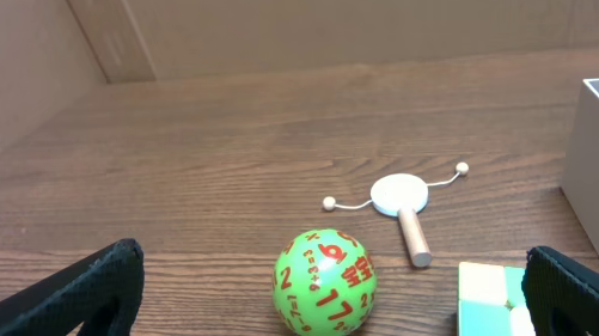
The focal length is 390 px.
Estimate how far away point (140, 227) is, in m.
0.362
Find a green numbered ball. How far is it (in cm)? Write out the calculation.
Location: (324, 278)
Edges: (273, 282), (376, 282)
Apparent size = 376 - 273 = 103 px
True size ~ 6.1 cm
Depth = focal length * true size / apparent size = 390 * 6.1 / 103 = 23.1 cm
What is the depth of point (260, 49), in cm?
61.7
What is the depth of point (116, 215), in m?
0.381
